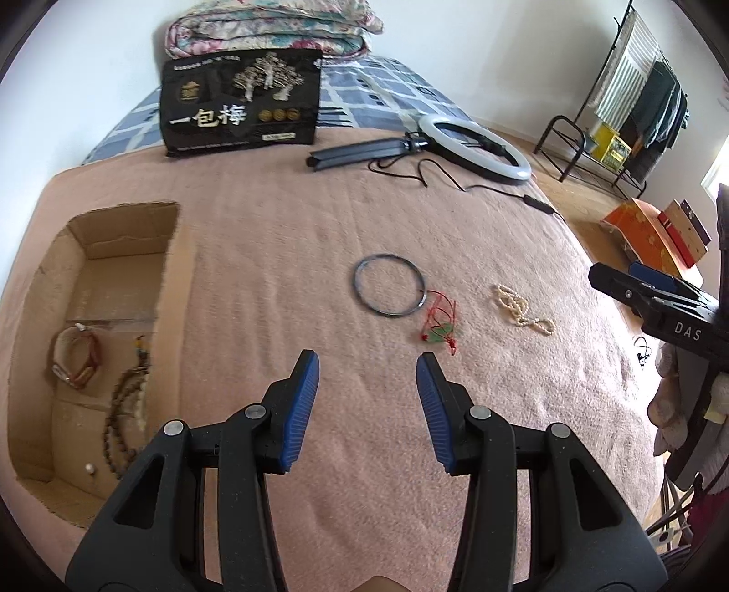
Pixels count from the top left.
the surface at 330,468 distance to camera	0.17 m
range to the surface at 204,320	0.21 m
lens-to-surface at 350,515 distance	0.15 m
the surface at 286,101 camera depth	0.32 m
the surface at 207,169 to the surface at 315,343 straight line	0.29 m
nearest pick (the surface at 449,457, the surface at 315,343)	the surface at 449,457
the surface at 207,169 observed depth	0.31 m
